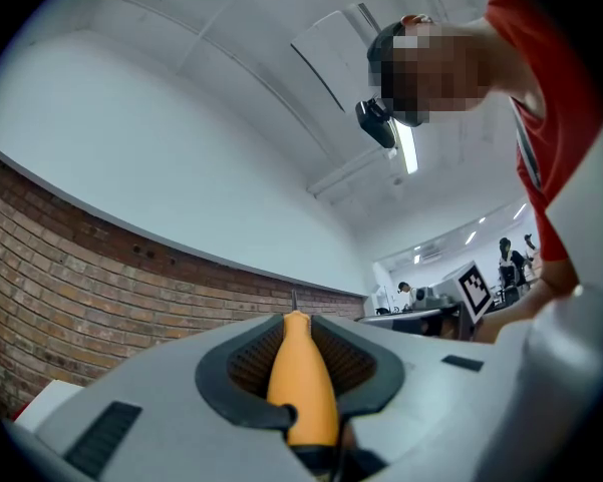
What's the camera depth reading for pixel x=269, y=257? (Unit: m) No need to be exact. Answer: approx. 1.1 m
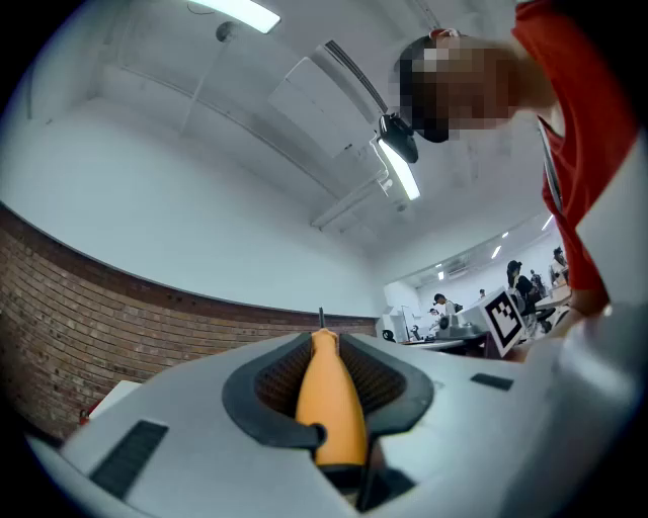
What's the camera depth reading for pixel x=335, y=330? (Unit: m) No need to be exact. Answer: approx. 2.1 m
